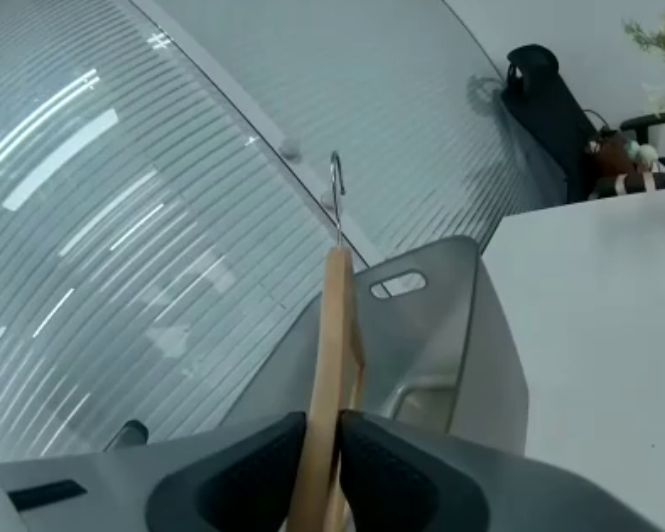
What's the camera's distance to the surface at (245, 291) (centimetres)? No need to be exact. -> 37 centimetres or so.
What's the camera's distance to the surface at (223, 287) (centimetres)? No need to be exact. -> 36 centimetres or so.
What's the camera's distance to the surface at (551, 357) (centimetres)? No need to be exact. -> 28 centimetres or so.
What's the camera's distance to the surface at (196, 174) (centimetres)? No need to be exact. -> 35 centimetres or so.
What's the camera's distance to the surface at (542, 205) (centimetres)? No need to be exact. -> 89 centimetres or so.
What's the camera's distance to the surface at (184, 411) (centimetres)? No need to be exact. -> 32 centimetres or so.
